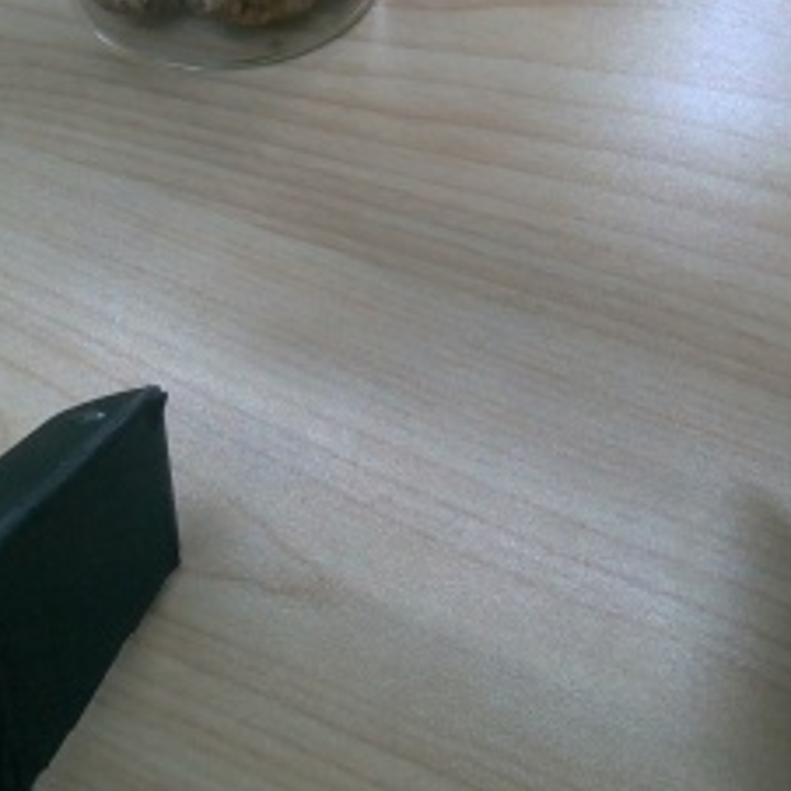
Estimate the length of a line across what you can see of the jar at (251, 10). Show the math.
Actual size ~ 5.3 cm
Edge pixels: (82, 10), (365, 10)
Size in pixels = 365 - 82 = 283 px
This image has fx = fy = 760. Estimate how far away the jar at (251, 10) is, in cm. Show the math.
Depth = focal length * actual size / size in pixels = 760 * 5.3 / 283 = 14.2 cm
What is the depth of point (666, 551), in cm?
10.1
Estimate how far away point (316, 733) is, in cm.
8.8
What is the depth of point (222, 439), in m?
0.106
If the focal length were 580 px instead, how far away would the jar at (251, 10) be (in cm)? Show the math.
Depth = focal length * actual size / size in pixels = 580 * 5.3 / 283 = 10.9 cm
